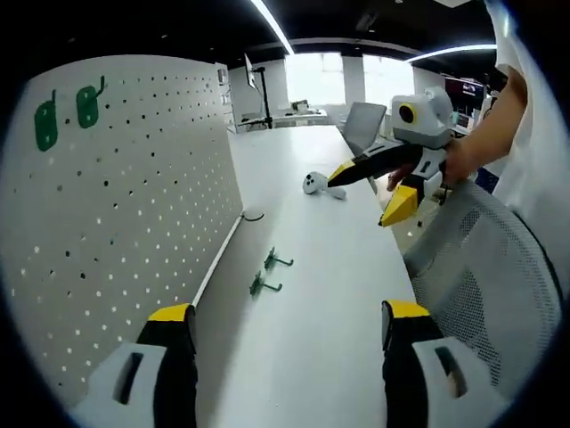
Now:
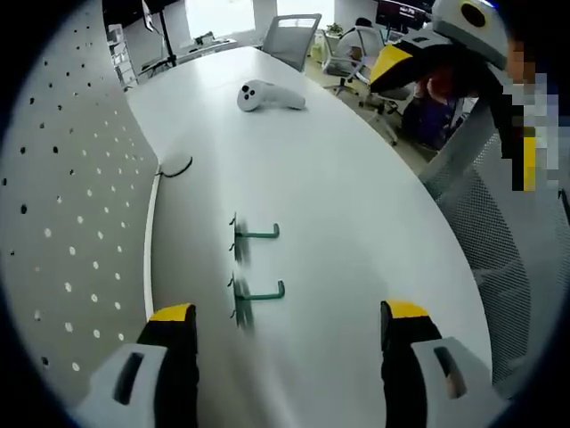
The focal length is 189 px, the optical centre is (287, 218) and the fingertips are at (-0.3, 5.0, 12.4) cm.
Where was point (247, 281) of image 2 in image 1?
[266, 279]
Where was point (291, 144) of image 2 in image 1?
[324, 222]
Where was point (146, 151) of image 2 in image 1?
[234, 191]
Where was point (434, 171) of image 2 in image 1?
[414, 251]
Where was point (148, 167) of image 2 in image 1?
[233, 205]
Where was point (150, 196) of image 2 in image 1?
[232, 226]
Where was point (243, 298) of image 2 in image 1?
[259, 283]
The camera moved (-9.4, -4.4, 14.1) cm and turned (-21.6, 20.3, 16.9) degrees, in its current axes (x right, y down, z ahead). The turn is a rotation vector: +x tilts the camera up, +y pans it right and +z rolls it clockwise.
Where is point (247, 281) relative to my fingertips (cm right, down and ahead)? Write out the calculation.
Same point in image 1: (266, 279)
Lens distortion: small
Without the rotation = (266, 279) rotated by (21.6, -20.3, -16.9) degrees = (205, 222)
Parallax in y = 222 - 281 = -59 px
Pixels from centre = 222 - 218 = 4 px
Depth = (focal length * move down - pixels from centre * move ahead) / parallax = (189 * (-4.4) - 4 * 14.1) / (-59) = (-831.6 - 56.4) / (-59) = -888 / (-59) = 15.1 cm
Right of the camera: about -3.4 cm
Down from the camera: about 5.3 cm
Offset = (right, down, depth) - fingertips = (-3.4, 5.3, 15.1) - (-0.3, 5.0, 12.4) = (-3.1, 0.3, 2.7) cm
Would the fingertips close on that exact spot? no
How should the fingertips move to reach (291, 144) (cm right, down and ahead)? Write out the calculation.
Same point in image 1: (324, 222)
Lens distortion: small
Without the rotation = (324, 222) rotated by (21.6, -20.3, -16.9) degrees = (245, 147)
Parallax in x = 245 - 291 = -46 px
Pixels from centre = 245 - 287 = -42 px
Depth = (focal length * move right - pixels from centre * move ahead) / parallax = (189 * (-9.4) - (-42) * 14.1) / (-46) = (-1776.6 - (-592.2)) / (-46) = -1184.4 / (-46) = 25.7 cm
Right of the camera: about 0.6 cm
Down from the camera: about -10.6 cm
Offset = (right, down, depth) - fingertips = (0.6, -10.6, 25.7) - (-0.3, 5.0, 12.4) = (0.9, -15.6, 13.3) cm
Would the fingertips close on that exact spot? no
